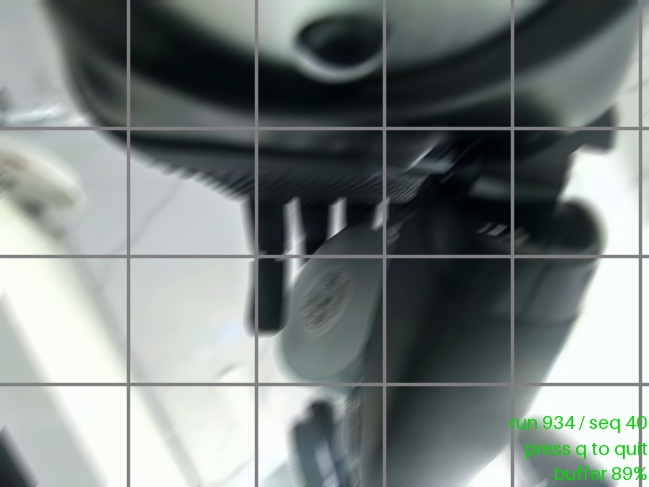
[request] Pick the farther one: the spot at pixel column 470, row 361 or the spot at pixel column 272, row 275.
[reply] spot at pixel column 272, row 275
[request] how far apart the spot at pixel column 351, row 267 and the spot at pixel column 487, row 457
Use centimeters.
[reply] 7.2
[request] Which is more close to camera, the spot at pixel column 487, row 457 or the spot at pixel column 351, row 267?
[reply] spot at pixel column 487, row 457
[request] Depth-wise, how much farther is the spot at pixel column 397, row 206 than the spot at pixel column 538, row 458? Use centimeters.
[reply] 3.3
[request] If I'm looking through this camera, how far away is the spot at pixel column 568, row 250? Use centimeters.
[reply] 5.0
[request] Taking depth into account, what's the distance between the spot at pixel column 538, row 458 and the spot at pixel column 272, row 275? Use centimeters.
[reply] 12.5
